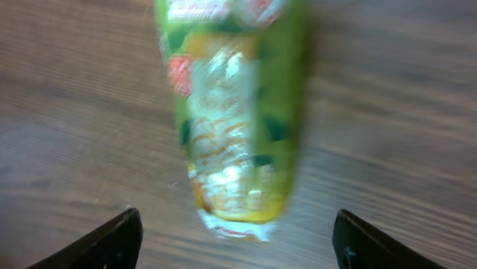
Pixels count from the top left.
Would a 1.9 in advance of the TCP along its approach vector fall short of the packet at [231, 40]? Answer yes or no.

No

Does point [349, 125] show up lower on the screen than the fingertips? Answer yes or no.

No

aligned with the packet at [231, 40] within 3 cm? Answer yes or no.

No

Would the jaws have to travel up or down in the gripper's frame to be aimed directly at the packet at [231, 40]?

Up

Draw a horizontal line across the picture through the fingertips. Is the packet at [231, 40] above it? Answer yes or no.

Yes

